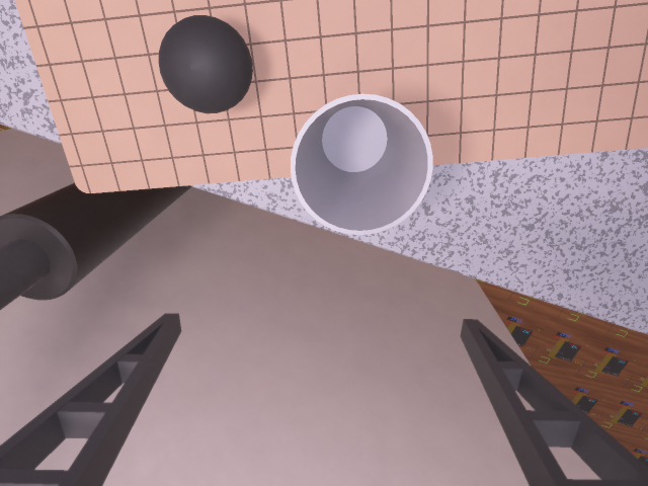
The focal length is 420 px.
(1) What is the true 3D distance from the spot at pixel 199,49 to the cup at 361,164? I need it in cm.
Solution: 15.6 centimetres
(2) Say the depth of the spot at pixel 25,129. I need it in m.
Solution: 0.364 metres
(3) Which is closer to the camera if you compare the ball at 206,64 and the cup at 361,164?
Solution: the ball
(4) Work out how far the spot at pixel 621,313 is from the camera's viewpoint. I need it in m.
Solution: 0.419 metres
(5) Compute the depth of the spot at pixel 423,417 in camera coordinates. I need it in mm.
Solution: 557 millimetres
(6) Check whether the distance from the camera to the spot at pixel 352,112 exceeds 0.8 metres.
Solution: nope
